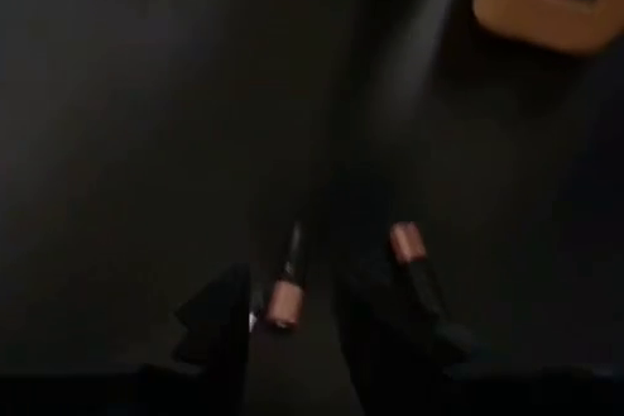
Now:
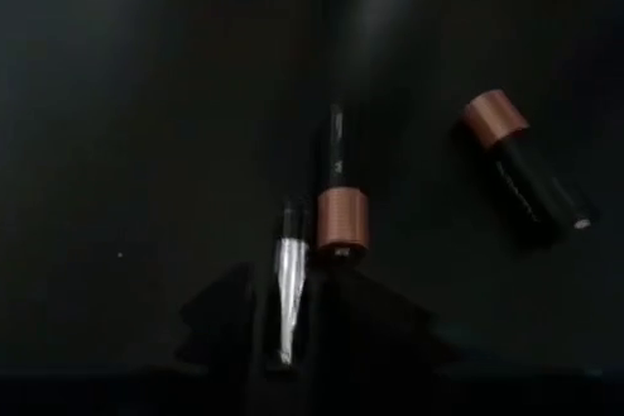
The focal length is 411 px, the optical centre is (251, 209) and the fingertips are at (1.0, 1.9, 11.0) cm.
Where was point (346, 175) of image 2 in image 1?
[295, 277]
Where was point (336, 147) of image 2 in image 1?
[291, 253]
